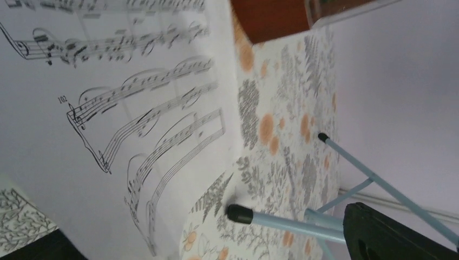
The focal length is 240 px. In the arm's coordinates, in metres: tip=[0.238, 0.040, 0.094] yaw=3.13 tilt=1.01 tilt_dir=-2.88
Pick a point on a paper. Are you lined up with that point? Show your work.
Paper: pixel (118, 148)
Where the gripper would land if lowered straight down: (115, 171)
Gap right in the picture ≈ 0.003 m
Gap up in the picture ≈ 0.014 m
Picture right, in the arm's axes = (cos(yaw), sin(yaw)) = (cos(3.13), sin(3.13)) = (-1.000, 0.012)
Picture up, in the arm's axes = (-sin(yaw), cos(yaw)) = (-0.012, -1.000)
Move = gap right × picture right + gap up × picture up = 0.003 × (-1.000, 0.012) + 0.014 × (-0.012, -1.000) = (-0.003, -0.014) m
New position = tip + move = (0.238, 0.040) + (-0.003, -0.014) = (0.235, 0.026) m
Length of the move = √((-0.003)² + (-0.014)²) = 0.014 m
Lined up (within 0.02 m)? 0.014 < 0.02, so yes
